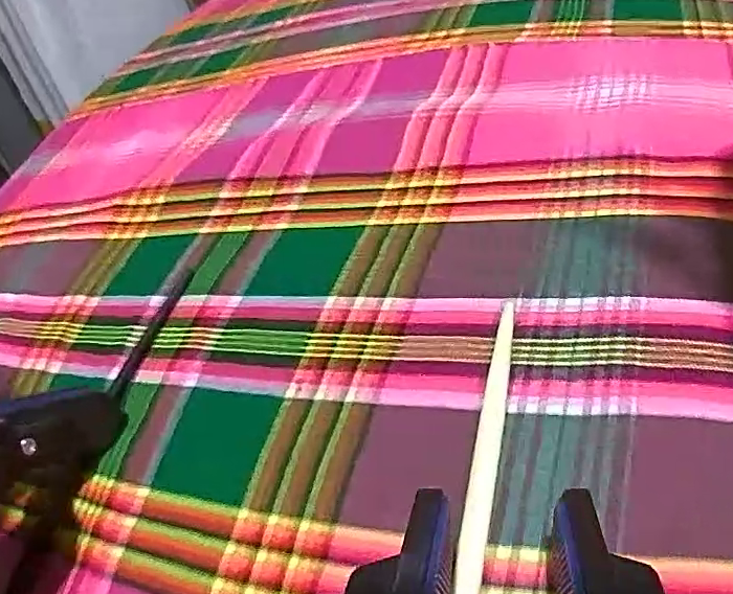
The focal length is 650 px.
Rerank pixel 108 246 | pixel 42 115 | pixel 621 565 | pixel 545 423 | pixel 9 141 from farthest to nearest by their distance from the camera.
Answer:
pixel 9 141
pixel 42 115
pixel 108 246
pixel 545 423
pixel 621 565

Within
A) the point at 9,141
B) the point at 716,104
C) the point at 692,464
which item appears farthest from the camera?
the point at 9,141

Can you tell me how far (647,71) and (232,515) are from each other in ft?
0.794

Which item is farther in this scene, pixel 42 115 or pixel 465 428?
pixel 42 115

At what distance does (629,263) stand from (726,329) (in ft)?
0.125

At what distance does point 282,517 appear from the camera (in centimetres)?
16.4

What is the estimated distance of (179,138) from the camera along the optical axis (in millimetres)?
345

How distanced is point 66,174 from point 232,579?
30.9 centimetres

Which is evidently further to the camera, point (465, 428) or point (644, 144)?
point (644, 144)

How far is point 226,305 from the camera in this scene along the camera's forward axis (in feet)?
0.756

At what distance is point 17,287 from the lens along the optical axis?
30.1cm

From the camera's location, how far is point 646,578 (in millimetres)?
84

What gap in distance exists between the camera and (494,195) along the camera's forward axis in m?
0.225

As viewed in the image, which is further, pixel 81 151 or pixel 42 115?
pixel 42 115

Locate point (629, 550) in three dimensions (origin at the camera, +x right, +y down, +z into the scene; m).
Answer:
(0.057, 0.056, 0.126)

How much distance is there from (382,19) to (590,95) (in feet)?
0.594

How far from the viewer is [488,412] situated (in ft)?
0.538

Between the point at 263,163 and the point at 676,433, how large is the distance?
8.44 inches

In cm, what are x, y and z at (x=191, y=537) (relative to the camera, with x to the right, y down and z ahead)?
(-5.2, 6.6, 16.9)

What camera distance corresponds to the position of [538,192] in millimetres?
219

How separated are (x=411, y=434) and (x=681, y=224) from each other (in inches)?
4.26

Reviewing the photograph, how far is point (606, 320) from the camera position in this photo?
0.171 meters

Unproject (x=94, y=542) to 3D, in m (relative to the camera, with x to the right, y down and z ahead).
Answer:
(-0.088, 0.073, 0.179)
